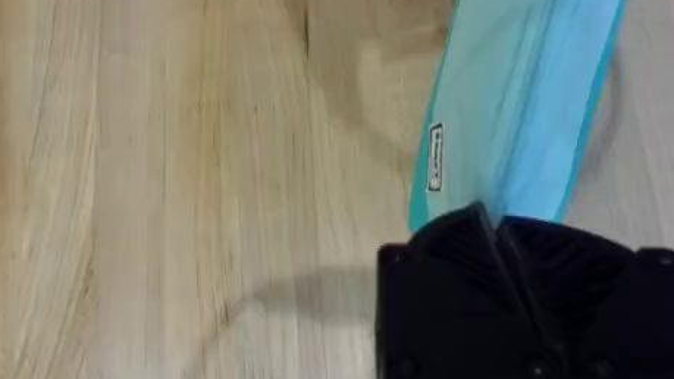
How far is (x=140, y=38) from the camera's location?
36.0 centimetres

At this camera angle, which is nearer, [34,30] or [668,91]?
[668,91]

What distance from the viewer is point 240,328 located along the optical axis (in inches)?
11.81

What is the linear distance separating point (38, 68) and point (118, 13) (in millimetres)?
64

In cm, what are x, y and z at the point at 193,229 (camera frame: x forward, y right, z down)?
(32.0, -8.4, 2.4)

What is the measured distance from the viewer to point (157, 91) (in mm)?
348

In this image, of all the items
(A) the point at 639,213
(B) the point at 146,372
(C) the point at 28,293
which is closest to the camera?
(A) the point at 639,213

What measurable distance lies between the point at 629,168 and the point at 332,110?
0.169m

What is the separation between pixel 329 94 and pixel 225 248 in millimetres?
110

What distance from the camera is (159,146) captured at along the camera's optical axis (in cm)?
33.8

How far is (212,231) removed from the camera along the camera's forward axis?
1.040 ft

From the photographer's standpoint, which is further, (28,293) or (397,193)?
(28,293)

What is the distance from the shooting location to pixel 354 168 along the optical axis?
0.310 metres

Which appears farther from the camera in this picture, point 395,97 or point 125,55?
point 125,55

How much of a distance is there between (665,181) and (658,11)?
10.2 centimetres

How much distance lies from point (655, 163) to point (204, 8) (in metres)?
0.289

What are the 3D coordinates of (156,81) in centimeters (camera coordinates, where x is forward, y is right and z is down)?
(35.0, -11.5, -6.9)

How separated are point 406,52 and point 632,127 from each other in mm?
135

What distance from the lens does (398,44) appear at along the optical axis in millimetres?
324

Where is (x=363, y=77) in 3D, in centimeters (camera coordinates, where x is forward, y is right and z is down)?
(32.3, 1.6, -6.8)

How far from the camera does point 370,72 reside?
0.323 meters

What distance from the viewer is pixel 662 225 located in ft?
0.887

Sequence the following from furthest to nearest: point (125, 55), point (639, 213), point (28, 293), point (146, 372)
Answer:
1. point (125, 55)
2. point (28, 293)
3. point (146, 372)
4. point (639, 213)
